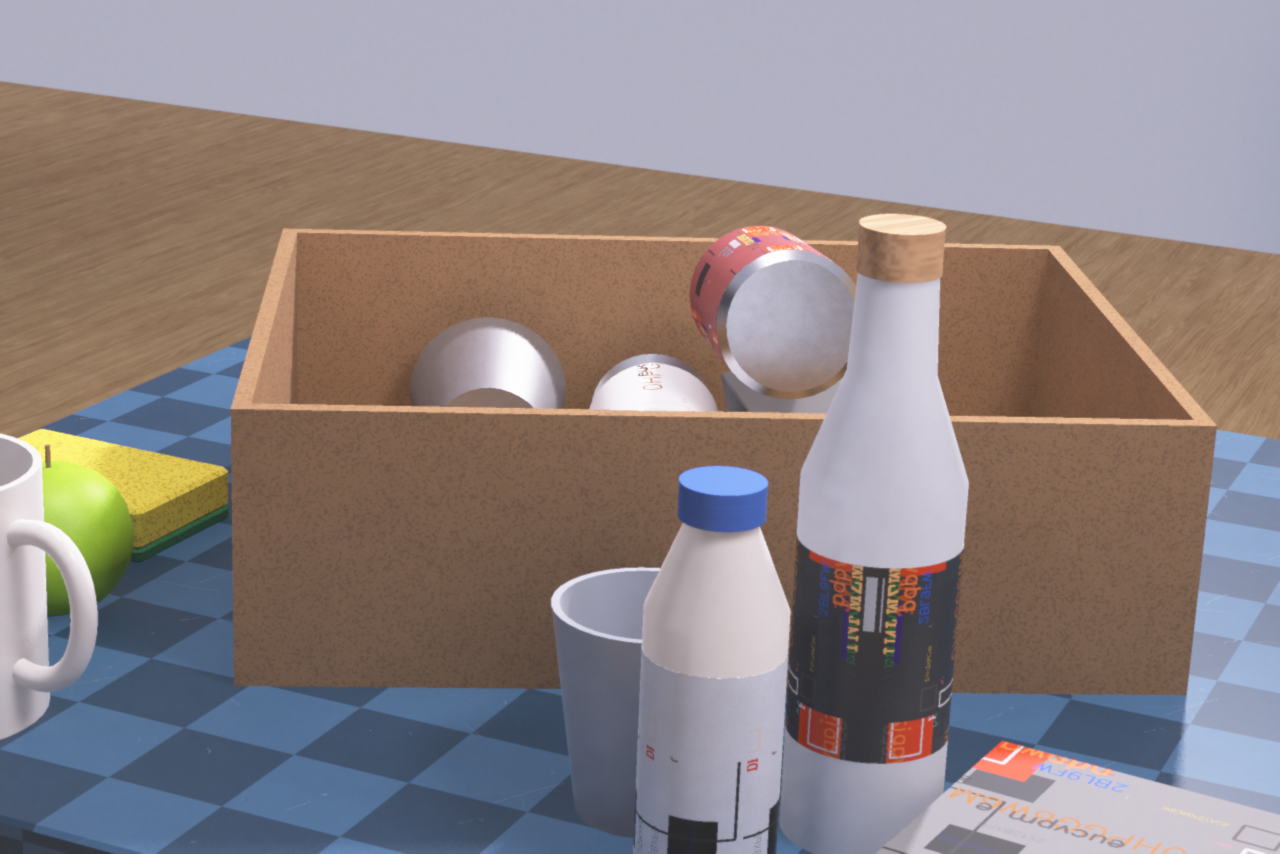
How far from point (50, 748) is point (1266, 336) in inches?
160.34

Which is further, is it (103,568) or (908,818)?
(103,568)

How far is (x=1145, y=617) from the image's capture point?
42.62 inches

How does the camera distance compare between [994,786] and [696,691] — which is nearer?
[696,691]

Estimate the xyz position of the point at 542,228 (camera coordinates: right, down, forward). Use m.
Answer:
(-0.204, -0.415, 5.405)

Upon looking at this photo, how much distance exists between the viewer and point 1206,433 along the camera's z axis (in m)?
1.059

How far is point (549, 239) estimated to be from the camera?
131.7cm

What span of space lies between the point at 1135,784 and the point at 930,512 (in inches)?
5.54

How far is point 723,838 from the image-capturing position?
0.886m

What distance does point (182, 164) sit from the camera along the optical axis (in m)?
5.851

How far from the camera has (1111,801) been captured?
0.939 metres

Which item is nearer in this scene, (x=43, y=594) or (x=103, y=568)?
(x=43, y=594)

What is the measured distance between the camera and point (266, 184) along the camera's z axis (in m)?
5.694

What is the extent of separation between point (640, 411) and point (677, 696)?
200mm

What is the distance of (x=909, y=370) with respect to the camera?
0.896m

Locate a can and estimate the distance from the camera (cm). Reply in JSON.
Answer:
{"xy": [774, 311], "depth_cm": 112.5}

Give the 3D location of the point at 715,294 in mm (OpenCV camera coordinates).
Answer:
(33, -59, 1146)

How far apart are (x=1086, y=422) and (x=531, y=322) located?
14.44 inches
